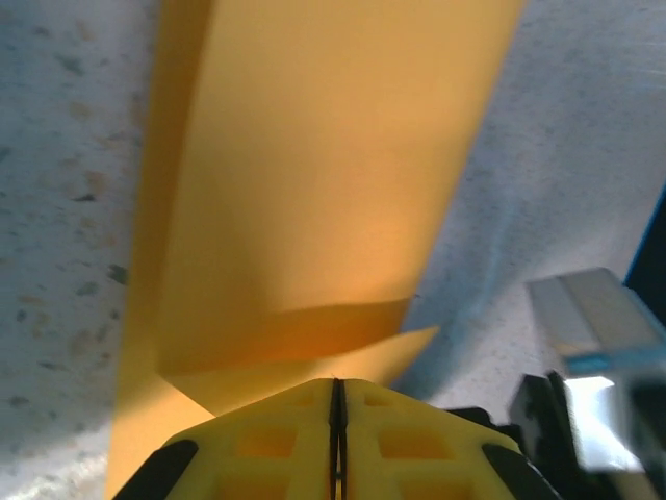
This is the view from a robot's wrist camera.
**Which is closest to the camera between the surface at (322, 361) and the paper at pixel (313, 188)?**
That would be the paper at pixel (313, 188).

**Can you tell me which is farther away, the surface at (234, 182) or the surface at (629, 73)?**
The surface at (629, 73), by depth.

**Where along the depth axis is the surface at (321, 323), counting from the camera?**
I'd estimate 0.122 meters.

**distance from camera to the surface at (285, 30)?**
I'd say 0.081 meters.

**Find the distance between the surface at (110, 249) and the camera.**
Estimated at 0.074 meters.

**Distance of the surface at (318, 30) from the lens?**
Depth: 0.086 meters.

